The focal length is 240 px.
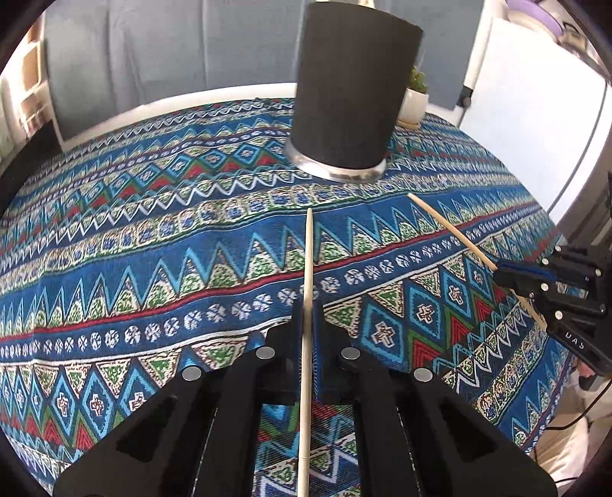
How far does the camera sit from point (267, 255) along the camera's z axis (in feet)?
0.50

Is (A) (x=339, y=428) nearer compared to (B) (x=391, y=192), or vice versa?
(A) (x=339, y=428)

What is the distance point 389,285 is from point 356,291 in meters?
0.03

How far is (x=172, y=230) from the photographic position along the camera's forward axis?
6.12 inches

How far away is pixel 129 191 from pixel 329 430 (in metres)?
0.25

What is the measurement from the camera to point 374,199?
20.1 cm

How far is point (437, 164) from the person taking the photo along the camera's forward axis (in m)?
0.28

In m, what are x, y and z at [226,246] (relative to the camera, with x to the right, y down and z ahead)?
(-0.053, -0.002, 0.153)

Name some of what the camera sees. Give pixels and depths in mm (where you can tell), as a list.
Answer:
- grey-blue fabric panel (172, 54)
- busy patterned tablecloth (153, 237): 149 mm
- wooden chopstick (308, 268): 144 mm
- black cylindrical holder (352, 103): 162 mm
- white wall (528, 96)

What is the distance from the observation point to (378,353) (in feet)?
0.39

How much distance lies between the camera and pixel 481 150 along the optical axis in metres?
0.40

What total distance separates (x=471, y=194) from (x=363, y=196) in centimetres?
17.6

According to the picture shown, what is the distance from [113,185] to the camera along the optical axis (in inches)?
7.18

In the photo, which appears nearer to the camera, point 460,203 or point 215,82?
point 460,203

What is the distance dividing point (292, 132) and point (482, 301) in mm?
235

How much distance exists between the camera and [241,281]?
138 millimetres

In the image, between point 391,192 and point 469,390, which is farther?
point 391,192

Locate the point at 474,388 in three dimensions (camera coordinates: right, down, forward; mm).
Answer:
(111, 91, 104)
